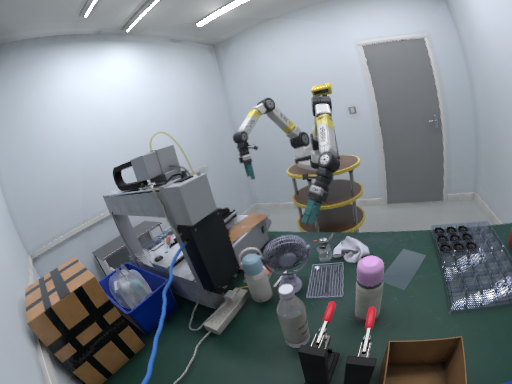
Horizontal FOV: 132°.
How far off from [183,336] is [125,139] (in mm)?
1819

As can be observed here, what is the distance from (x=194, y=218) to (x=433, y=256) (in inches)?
31.64

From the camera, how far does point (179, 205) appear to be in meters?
0.51

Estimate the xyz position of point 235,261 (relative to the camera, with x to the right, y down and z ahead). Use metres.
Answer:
(-0.064, 0.216, 0.664)

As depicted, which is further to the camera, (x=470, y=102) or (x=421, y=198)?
(x=421, y=198)

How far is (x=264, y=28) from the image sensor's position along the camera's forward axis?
2.40 metres

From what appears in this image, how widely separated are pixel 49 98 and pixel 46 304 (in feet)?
5.60

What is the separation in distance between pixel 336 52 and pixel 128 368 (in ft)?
10.12

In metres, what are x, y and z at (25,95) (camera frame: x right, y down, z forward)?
(-1.777, -0.744, 0.912)

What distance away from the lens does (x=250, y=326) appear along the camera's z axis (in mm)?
580

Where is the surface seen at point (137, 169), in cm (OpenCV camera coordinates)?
(-34.9, -6.6, 58.7)

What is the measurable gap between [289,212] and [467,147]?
8.541 ft

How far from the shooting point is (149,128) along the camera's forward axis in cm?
200.6

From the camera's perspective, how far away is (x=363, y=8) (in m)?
1.74

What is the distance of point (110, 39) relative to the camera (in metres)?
1.50

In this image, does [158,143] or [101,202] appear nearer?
[101,202]

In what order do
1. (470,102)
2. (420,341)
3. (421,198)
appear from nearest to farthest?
(420,341) → (470,102) → (421,198)

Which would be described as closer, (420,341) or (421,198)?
(420,341)

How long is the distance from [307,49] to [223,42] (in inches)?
50.86

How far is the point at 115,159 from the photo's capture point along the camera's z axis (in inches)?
66.56

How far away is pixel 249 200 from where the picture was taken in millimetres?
3473

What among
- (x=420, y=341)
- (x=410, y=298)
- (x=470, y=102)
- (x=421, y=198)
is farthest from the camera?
(x=421, y=198)

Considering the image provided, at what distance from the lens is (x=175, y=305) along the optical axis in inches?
27.60
